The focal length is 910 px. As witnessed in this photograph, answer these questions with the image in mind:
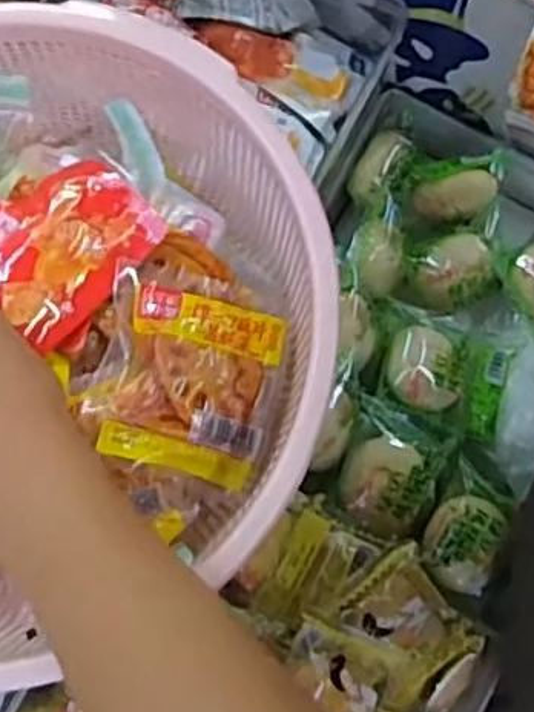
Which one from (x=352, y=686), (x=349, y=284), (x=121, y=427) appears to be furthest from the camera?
(x=349, y=284)

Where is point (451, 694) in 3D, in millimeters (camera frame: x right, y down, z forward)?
(115, 210, 562)

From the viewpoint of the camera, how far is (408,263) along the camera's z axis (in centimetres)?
64.1

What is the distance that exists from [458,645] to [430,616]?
4.3 cm

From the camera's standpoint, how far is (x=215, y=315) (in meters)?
0.454

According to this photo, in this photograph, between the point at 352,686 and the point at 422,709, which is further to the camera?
the point at 422,709

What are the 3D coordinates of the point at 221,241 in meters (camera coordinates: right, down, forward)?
(-0.023, -0.059, 0.471)

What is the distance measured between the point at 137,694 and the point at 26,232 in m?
0.250

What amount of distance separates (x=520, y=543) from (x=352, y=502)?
0.106m

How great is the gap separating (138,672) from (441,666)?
1.000 ft

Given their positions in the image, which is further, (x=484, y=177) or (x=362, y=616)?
(x=484, y=177)

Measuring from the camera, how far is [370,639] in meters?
0.511

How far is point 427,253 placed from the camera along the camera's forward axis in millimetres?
646

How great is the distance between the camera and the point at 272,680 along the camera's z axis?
0.308 m

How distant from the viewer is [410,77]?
0.643 metres

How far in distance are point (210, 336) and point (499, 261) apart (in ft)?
0.941

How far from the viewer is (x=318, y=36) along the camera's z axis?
0.610 m

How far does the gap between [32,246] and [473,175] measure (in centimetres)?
32.7

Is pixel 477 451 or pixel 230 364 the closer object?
pixel 230 364

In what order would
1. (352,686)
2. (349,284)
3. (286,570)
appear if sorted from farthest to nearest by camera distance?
1. (349,284)
2. (286,570)
3. (352,686)

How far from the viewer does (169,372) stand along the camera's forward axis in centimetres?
43.9

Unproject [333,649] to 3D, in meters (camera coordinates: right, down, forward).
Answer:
(0.037, 0.162, 0.502)

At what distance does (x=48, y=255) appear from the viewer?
1.504 feet
